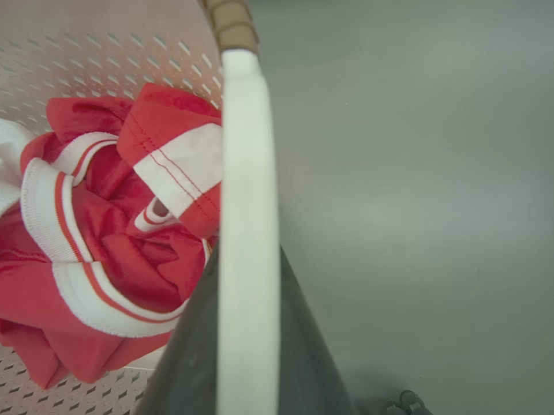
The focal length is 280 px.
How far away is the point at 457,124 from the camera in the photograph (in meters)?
0.339

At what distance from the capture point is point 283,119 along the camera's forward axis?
34.2 cm

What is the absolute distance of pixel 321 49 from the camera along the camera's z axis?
1.161 ft

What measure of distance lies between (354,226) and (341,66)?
191 millimetres

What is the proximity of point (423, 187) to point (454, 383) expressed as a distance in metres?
0.216

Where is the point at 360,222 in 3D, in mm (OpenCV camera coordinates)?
(96, 17, 333)

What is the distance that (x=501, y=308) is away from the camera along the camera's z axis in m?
0.299

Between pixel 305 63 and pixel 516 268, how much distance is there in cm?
32.3

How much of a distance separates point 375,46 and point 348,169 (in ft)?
0.515

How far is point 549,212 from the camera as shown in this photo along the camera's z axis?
30.7 cm

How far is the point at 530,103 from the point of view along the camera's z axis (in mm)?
326

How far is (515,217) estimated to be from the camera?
312mm

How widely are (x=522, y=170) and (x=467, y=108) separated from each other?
0.295 feet

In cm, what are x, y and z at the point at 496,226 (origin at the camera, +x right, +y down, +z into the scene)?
(23.5, 2.1, 31.4)

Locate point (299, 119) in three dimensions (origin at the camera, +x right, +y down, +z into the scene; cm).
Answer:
(2.6, -10.3, 34.3)

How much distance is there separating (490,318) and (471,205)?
0.122 meters

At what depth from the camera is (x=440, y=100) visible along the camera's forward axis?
34.6 centimetres

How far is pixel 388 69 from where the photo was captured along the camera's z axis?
0.360 meters
